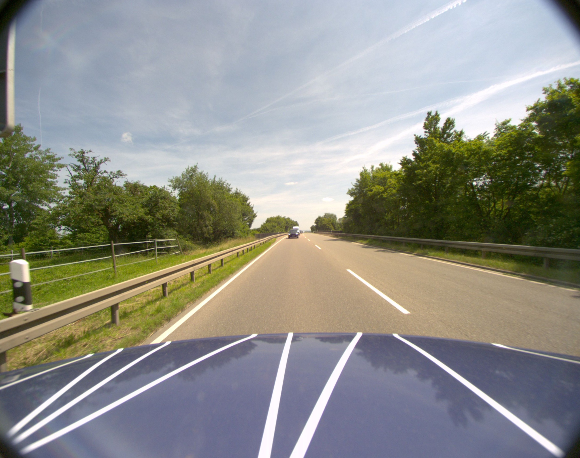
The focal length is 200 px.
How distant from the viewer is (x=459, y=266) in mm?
7935

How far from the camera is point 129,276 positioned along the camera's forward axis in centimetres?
977

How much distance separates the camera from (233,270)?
832cm

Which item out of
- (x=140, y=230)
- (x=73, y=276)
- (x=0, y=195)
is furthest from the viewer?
(x=0, y=195)

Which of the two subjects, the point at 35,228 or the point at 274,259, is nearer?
the point at 274,259

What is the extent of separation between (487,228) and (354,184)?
17.5 metres

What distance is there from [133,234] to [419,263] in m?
19.7

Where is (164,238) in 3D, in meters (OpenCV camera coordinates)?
(-9.95, 0.56, 16.03)

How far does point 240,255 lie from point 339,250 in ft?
23.3

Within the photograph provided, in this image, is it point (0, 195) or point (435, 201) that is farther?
point (0, 195)

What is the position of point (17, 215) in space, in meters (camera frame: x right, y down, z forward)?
(-29.15, -1.71, 21.67)

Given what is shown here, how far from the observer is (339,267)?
867 cm

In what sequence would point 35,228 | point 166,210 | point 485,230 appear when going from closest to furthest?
point 485,230 → point 166,210 → point 35,228

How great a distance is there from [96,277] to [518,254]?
17238mm

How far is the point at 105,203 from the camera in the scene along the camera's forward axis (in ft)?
46.8

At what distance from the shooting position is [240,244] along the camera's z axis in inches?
769

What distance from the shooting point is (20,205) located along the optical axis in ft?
71.1

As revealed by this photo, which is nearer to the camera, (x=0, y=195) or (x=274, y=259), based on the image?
(x=274, y=259)

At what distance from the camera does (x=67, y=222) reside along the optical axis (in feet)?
38.7

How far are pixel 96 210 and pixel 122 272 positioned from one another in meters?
5.24

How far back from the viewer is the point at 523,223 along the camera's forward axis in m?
10.7

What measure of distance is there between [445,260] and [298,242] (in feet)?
57.8

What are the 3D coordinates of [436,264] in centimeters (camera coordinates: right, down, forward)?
(596, 138, 835)
